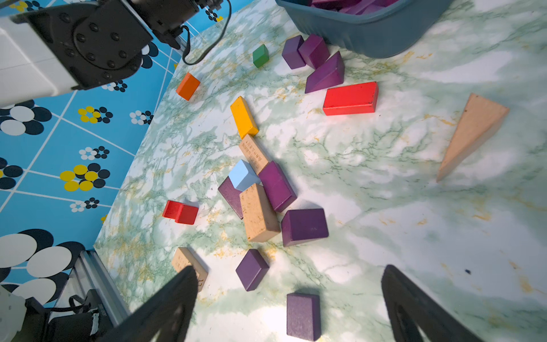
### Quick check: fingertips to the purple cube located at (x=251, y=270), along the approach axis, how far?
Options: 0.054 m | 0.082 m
0.082 m

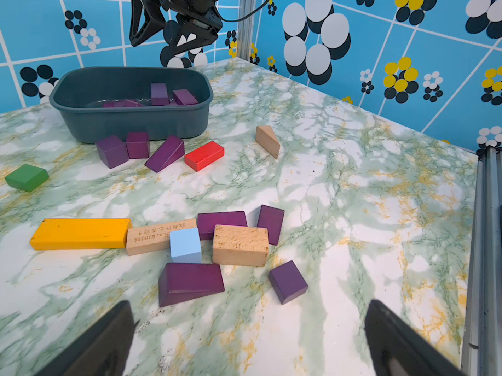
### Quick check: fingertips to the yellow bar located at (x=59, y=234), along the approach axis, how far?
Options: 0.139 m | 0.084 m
0.139 m

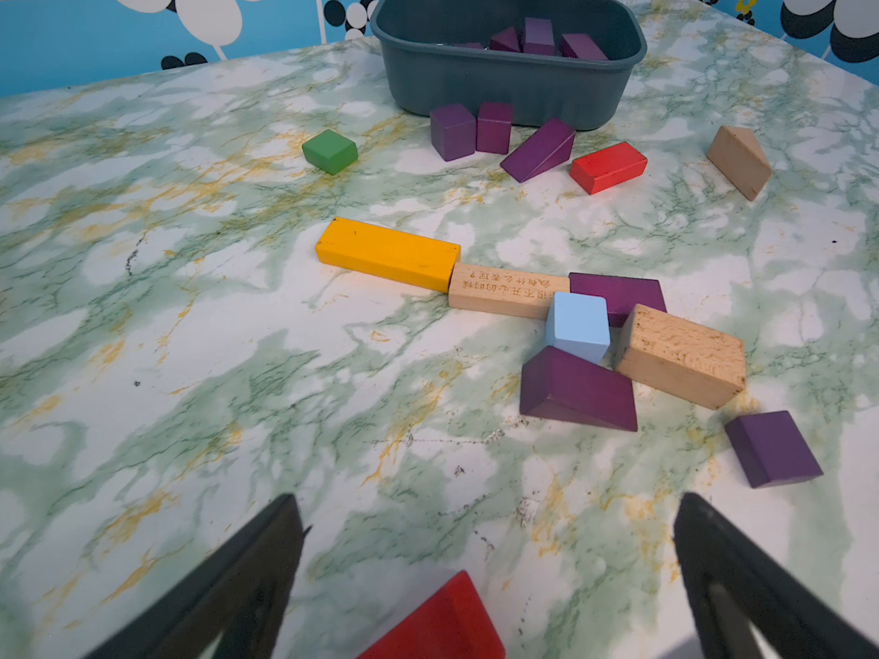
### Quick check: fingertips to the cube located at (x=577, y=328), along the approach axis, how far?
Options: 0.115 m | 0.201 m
0.115 m

